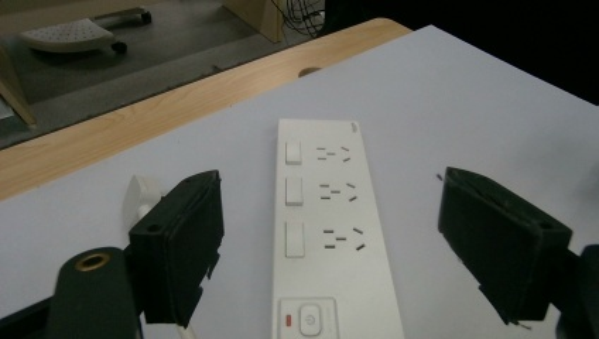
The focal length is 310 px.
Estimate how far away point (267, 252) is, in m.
0.250
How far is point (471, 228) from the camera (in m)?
0.082
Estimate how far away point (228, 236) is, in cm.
25.7
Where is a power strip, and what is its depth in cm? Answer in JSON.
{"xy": [334, 291], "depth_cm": 20.9}
